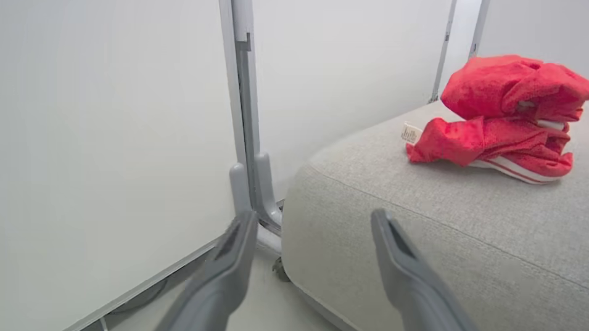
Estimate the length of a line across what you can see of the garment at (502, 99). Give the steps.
Real span ≈ 13.4 cm
Edge pixels: (491, 167), (510, 55)
Span in pixels = √((510 − 491)² + (167 − 55)²) = 114 px
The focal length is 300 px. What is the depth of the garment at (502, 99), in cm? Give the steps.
Distance from the camera = focal length × real span / span in pixels = 300 × 13.4 / 114 = 35.3 cm
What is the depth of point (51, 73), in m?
0.380
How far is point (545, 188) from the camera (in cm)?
35.7
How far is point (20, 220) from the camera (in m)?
0.404
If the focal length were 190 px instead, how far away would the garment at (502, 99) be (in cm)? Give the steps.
Distance from the camera = focal length × real span / span in pixels = 190 × 13.4 / 114 = 22.3 cm
